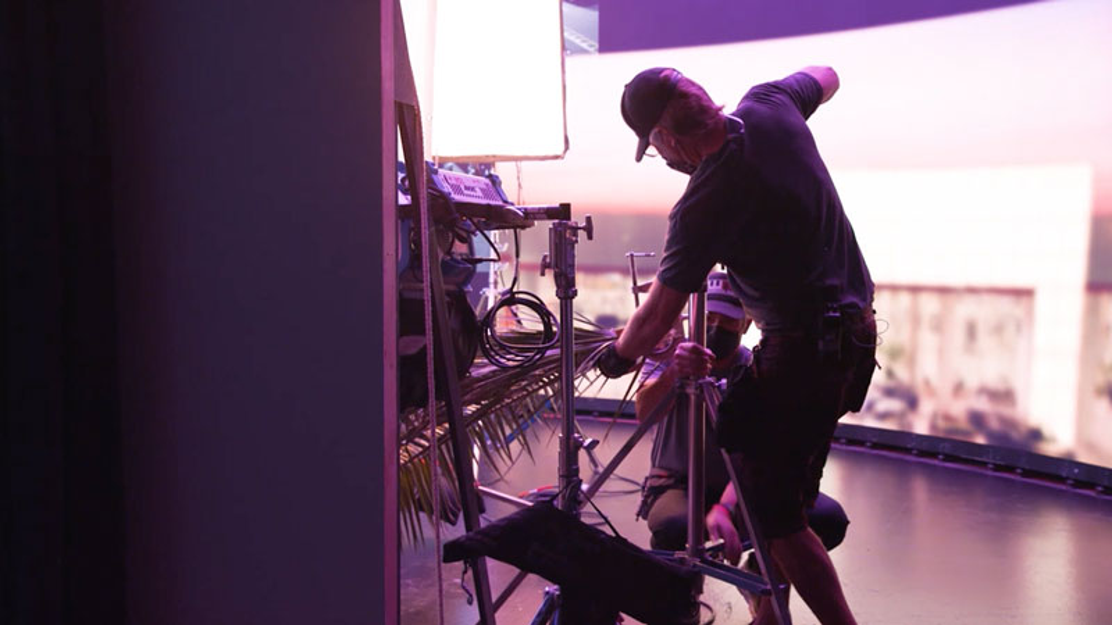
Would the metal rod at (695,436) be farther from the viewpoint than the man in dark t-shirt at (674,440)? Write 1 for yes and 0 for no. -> 0
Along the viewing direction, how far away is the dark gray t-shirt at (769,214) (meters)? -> 2.5 meters
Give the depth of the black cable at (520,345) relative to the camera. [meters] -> 2.9 meters
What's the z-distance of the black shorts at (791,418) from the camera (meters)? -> 2.6 meters
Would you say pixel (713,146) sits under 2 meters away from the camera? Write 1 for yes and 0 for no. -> 0
